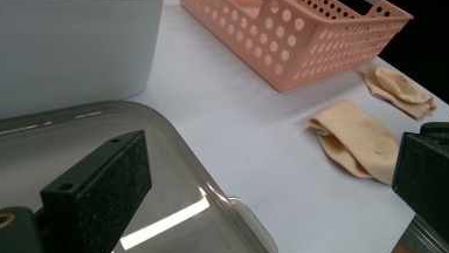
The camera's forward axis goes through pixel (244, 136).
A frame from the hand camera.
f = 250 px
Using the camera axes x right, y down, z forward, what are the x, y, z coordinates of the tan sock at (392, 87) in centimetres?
(20.7, -6.9, 35.3)
